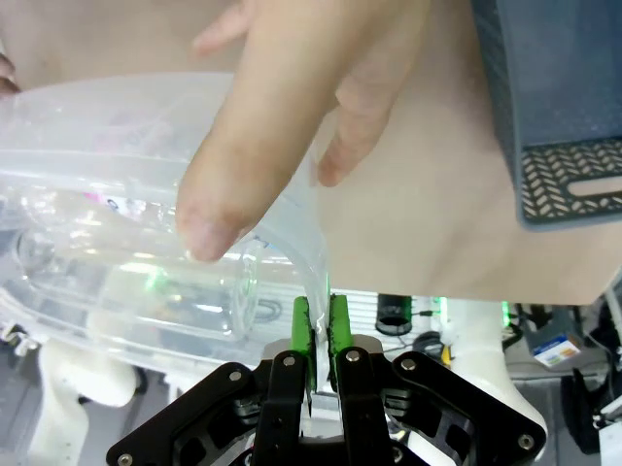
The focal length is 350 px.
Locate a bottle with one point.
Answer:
[118,282]

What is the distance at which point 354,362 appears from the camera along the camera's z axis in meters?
0.104

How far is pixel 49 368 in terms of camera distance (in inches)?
24.06

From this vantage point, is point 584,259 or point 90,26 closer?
point 90,26

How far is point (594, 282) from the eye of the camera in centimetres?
45.5

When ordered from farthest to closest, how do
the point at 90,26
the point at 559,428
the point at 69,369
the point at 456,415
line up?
the point at 559,428 → the point at 69,369 → the point at 90,26 → the point at 456,415

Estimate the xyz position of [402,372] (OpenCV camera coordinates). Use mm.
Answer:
(28, 40, 100)

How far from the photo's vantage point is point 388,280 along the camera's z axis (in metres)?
0.533

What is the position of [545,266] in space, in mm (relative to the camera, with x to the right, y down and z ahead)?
(353, 40, 451)

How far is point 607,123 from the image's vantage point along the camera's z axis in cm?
27.9

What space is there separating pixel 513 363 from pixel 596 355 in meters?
0.905

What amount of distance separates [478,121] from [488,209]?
0.404ft

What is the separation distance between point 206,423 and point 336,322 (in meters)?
0.060

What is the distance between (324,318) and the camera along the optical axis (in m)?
0.131

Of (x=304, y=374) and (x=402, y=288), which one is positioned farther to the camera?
(x=402, y=288)

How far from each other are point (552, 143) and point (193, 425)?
0.415 metres

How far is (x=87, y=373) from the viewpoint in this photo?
2.000 ft

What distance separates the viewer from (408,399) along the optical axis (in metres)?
0.099
